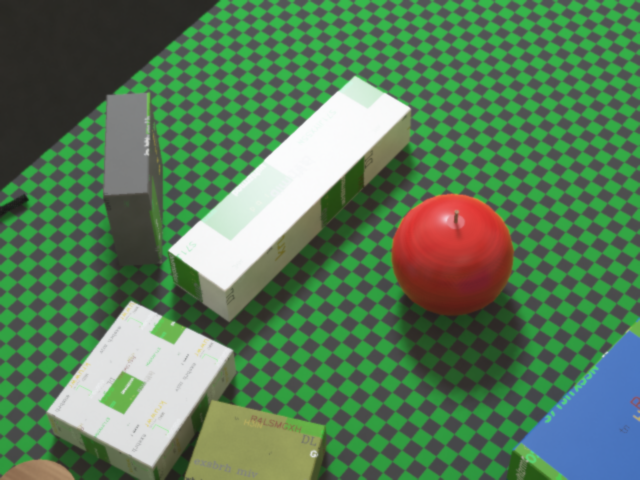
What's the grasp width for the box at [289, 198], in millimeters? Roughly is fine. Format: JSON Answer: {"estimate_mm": 58}
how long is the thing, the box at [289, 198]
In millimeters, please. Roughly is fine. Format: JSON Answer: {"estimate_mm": 192}
